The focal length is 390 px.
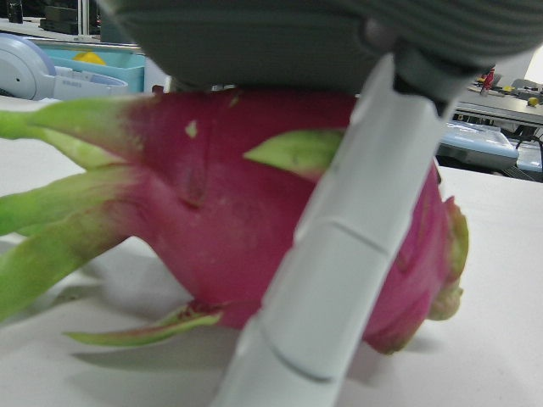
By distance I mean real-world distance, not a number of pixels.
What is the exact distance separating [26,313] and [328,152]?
0.454ft

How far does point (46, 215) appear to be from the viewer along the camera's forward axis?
0.128 m

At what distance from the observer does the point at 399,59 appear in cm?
6.8

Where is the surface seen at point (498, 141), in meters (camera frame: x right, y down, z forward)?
(0.335, -0.090, 0.582)

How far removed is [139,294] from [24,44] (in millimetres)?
419

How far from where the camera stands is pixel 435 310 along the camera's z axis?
0.147m

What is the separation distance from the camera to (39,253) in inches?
5.24

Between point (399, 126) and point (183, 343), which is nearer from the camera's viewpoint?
point (399, 126)

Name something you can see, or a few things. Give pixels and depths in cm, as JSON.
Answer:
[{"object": "fruit", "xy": [204, 230], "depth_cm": 11.1}]

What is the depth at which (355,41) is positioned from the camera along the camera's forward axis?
78 mm

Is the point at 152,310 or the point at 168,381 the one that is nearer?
the point at 168,381

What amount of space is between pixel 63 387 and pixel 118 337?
2.2 centimetres

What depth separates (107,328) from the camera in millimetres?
155

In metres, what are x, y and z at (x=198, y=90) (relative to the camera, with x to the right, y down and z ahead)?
(-0.020, -0.030, 0.105)

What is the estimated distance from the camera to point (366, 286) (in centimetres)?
6.7

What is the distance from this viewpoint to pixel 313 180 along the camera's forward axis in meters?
0.100

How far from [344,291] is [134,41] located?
0.232 ft

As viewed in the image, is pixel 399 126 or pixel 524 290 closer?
pixel 399 126
